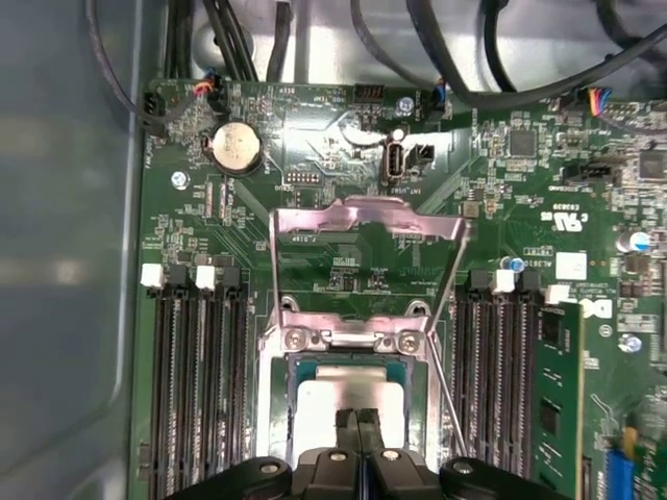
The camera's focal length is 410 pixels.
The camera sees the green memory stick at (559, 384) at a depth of 154 mm.
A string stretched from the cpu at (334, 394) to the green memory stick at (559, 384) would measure 86 mm.
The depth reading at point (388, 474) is 98 mm.
